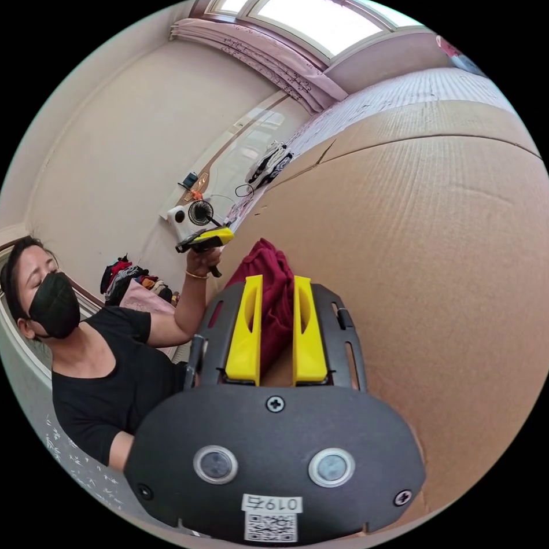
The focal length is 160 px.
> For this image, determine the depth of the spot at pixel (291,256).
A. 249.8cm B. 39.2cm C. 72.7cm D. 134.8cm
B.
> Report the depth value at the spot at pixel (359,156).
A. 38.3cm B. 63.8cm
A.
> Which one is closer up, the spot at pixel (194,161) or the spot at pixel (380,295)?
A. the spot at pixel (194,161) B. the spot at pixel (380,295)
B.
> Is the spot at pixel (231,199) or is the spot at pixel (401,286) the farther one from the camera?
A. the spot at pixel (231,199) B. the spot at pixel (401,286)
A.
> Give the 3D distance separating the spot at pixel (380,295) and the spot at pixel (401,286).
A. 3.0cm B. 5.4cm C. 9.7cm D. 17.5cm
A.
